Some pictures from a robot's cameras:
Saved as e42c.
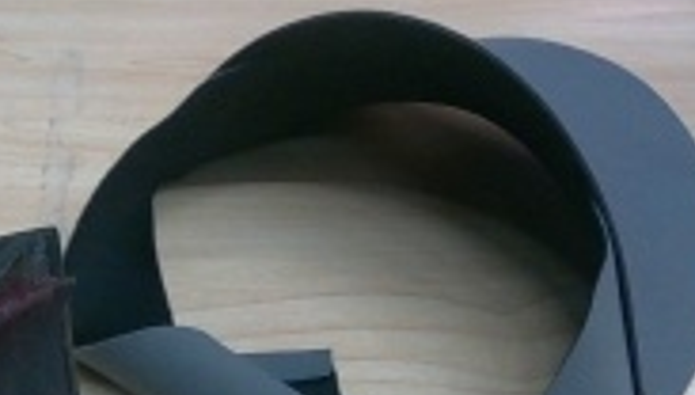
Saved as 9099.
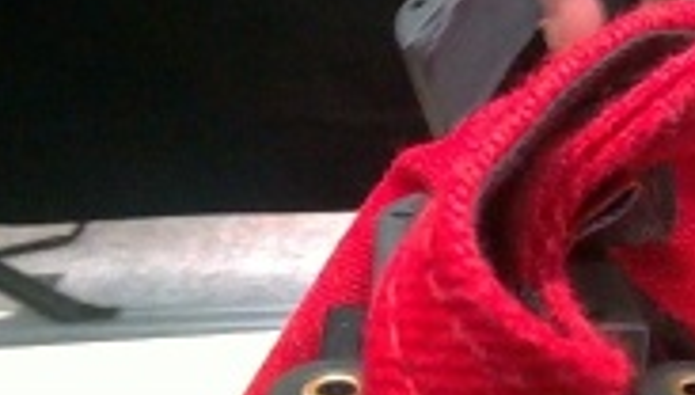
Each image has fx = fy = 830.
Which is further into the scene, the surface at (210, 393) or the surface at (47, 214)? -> The surface at (47, 214).
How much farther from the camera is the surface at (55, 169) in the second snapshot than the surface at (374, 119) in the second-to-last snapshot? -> 46.3 in.
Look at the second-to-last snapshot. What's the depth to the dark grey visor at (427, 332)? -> Approximately 8.5 in.
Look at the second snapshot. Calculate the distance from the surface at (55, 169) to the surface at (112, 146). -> Approximately 5.0 in.
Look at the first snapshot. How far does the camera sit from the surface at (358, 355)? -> Approximately 8.1 in.
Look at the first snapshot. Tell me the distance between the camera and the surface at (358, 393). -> Approximately 7.7 in.
